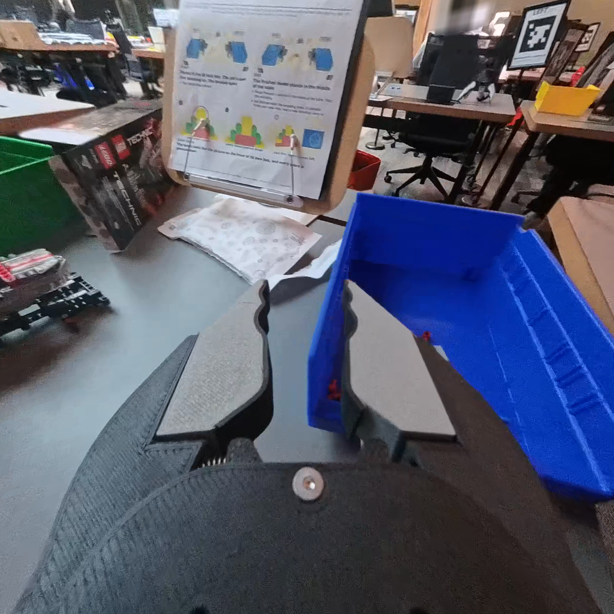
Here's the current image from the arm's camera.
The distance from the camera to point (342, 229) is 48.4 cm.
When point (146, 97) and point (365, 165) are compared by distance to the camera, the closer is point (365, 165).
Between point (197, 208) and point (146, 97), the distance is 594.8 cm.
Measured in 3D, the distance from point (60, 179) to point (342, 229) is 41.4 cm.
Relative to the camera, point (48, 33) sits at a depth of 230.4 cm.
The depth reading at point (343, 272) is 28.3 cm.
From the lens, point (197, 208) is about 49.9 cm away.
